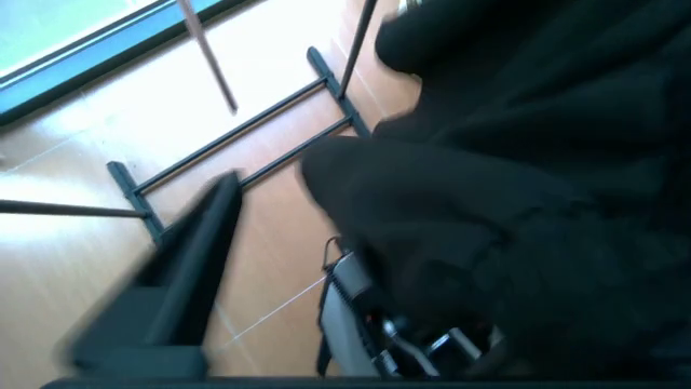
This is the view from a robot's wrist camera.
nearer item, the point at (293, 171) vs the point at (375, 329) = point at (375, 329)
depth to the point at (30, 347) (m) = 1.060
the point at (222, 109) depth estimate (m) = 1.196
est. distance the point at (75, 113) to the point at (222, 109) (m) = 0.472
